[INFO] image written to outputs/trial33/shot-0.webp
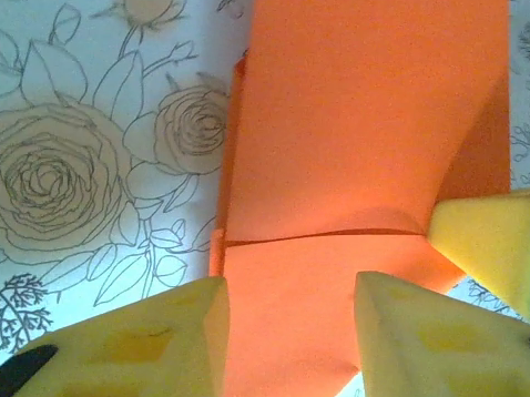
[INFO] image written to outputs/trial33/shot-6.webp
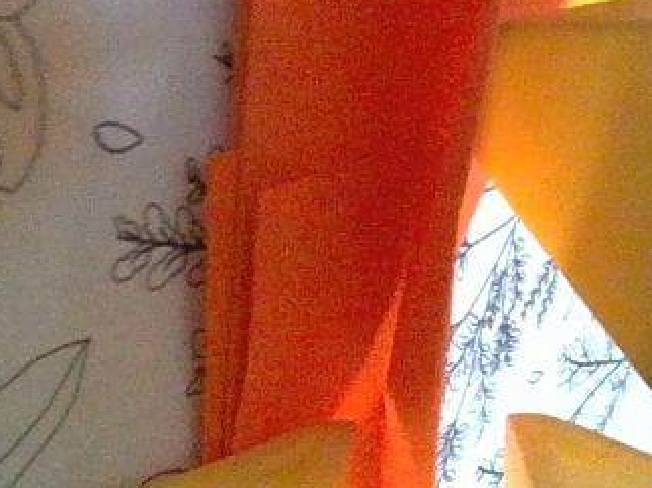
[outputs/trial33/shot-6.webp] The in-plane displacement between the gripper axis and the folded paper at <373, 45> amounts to 0.7 centimeters to the left and 4.5 centimeters up.
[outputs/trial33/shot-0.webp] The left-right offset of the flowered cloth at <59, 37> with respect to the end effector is 6.0 centimeters to the left.
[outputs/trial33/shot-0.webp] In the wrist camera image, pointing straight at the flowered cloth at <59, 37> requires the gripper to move up.
